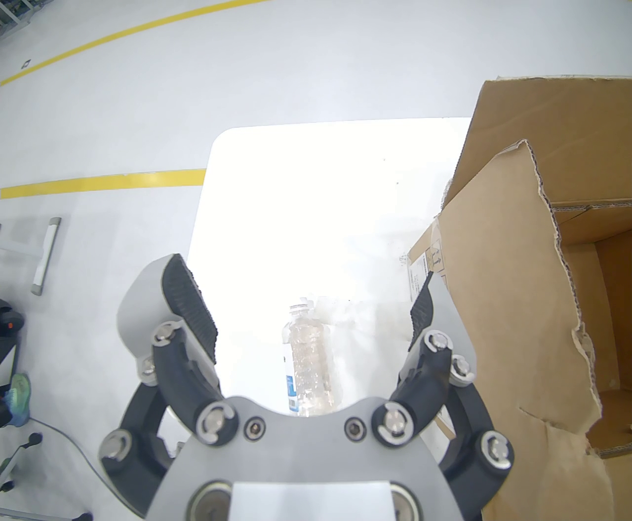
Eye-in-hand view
(1) Check if the surface at (406,123) is closer to camera than the bottle at (309,365). Yes or no?
Solution: No
(2) Let me check the distance from the surface at (71,155) to the bottle at (309,365). Give it in cm. No need to be exact.
Solution: Approximately 214 centimetres
(3) Report the depth value at the surface at (349,228). Give it in cm. No need to be exact.
Solution: Approximately 42 centimetres
(4) Determine whether the surface at (432,31) is positioned at a distance of less than 300 centimetres from the camera. Yes or no?
Solution: Yes
(5) Which is the more faraway one, the surface at (403,299) or the surface at (71,155)?
Solution: The surface at (71,155)
(6) What's the distance to the surface at (121,31) from the camera position? Give it in cm. No need to be exact.
Solution: Approximately 173 centimetres
